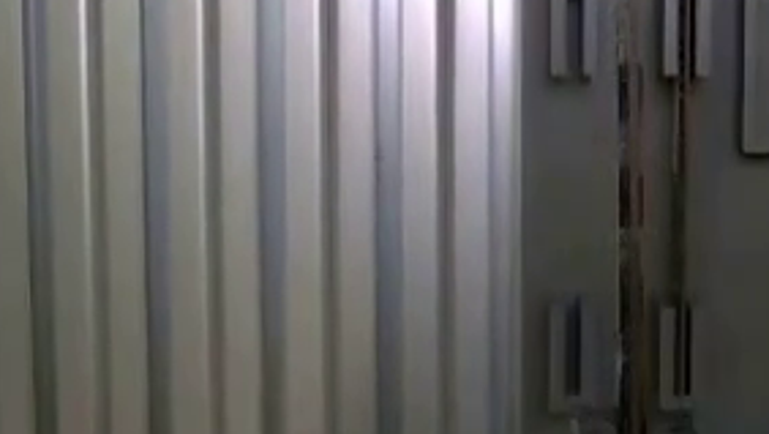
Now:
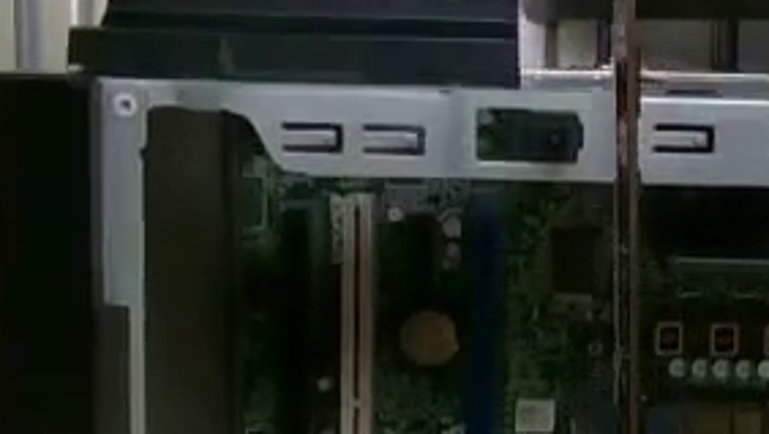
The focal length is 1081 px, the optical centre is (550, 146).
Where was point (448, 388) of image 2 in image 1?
out of view
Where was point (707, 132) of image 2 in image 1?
out of view
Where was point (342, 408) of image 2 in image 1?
out of view
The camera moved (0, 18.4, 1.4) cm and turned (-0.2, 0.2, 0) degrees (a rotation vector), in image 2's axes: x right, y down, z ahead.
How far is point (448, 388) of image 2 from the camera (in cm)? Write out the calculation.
Match in image 1: out of view, so can't triangulate
Depth ~ 36.5 cm
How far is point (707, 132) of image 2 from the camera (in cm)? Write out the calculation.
Match in image 1: out of view, so can't triangulate
Depth ~ 20.1 cm
